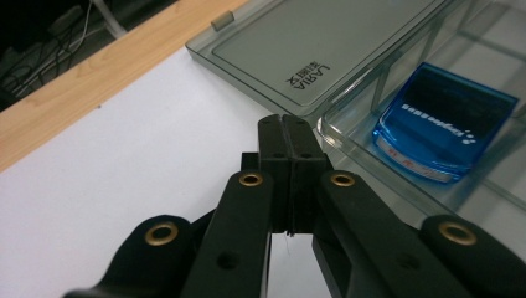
### Next: the blue case seen at (x=445, y=114) or the grey organiser box seen at (x=293, y=49), which is closer to the camera?
the blue case

### Q: distance between the blue case seen at (x=445, y=114) and the grey organiser box seen at (x=293, y=49)?
about 116 millimeters

### Would a 20 millimeters slot accommodate the blue case seen at (x=445, y=114) widthwise? Reply YES or NO.
NO

